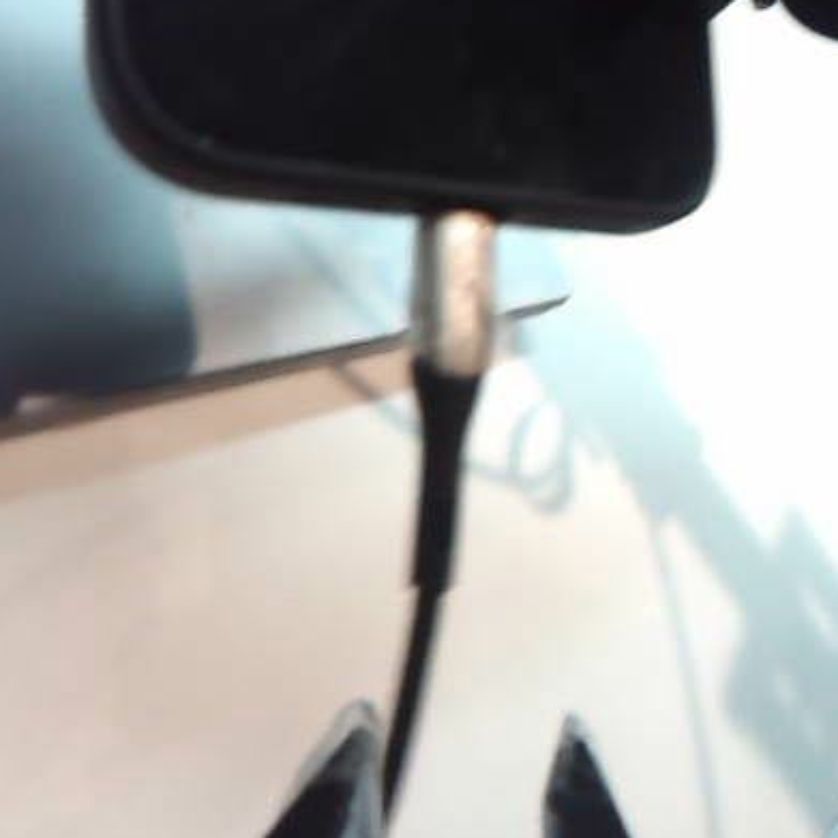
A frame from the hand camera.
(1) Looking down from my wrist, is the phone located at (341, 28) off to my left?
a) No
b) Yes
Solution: b
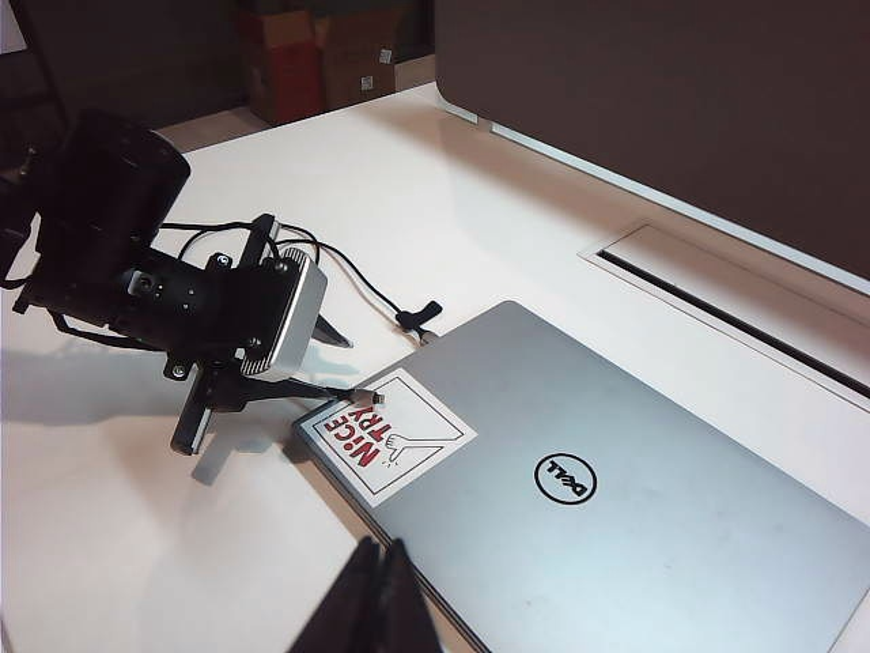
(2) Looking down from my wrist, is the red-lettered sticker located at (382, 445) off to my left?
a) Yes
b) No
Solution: a
